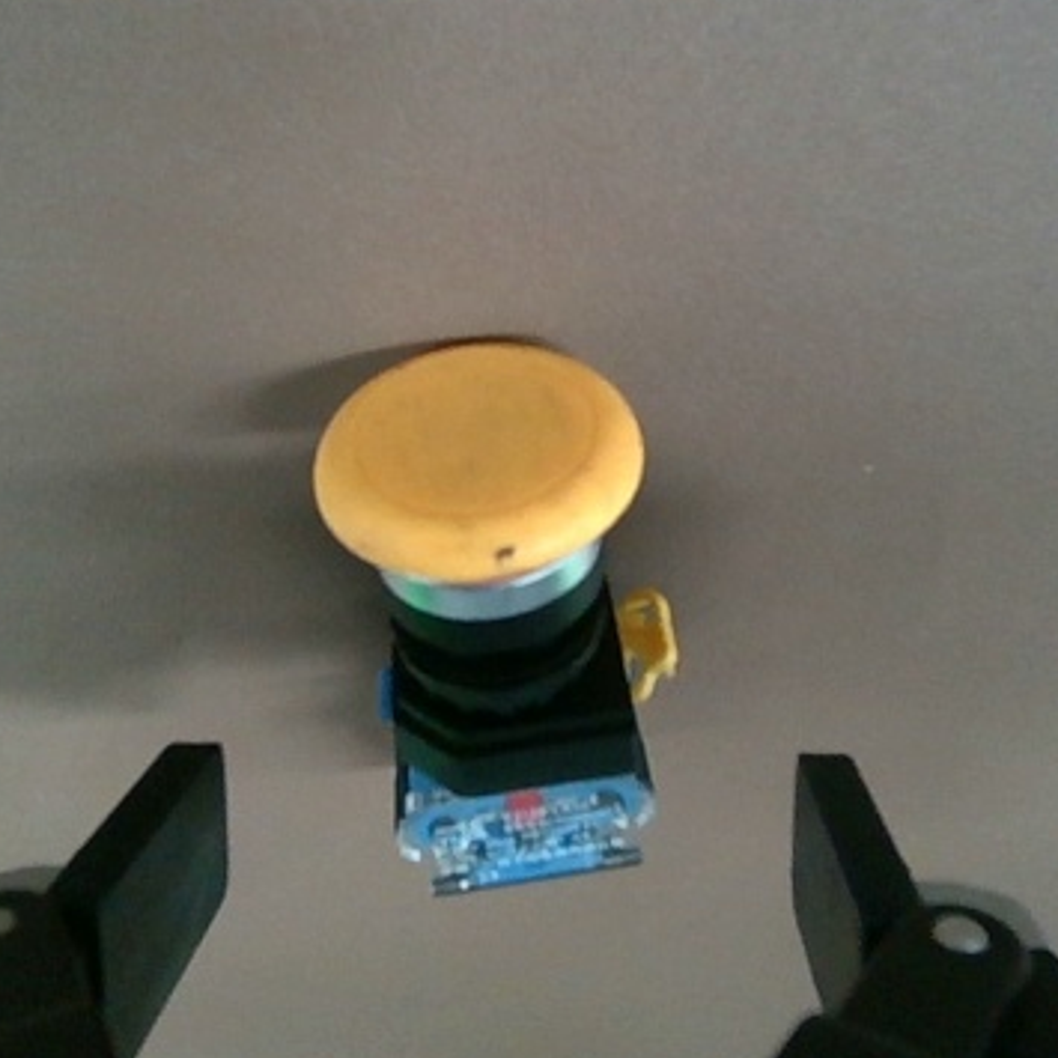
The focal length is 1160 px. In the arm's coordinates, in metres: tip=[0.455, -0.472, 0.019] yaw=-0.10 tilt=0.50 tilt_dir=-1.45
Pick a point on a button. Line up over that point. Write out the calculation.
Button: at (478, 564)
Going straight down, the gripper lands at: (509, 833)
Error right in the picture: about -0.001 m
Error up in the picture: about 0.060 m
Picture right, in the arm's axes = (cos(yaw), sin(yaw)) = (cos(-0.10), sin(-0.10)) = (0.995, -0.100)
Picture up, in the arm's axes = (-sin(yaw), cos(yaw)) = (0.100, 0.995)
Move = error right * picture right + error up * picture up = -0.001 * (0.995, -0.100) + 0.060 * (0.100, 0.995) = (0.005, 0.060) m
Goal = tip + move = (0.455, -0.472) + (0.005, 0.060) = (0.460, -0.412) m
Distance to move = sqrt(0.005^2 + 0.060^2) = 0.060 m
Lined up before moving (within 0.02 m)? 0.060 >= 0.02, so no
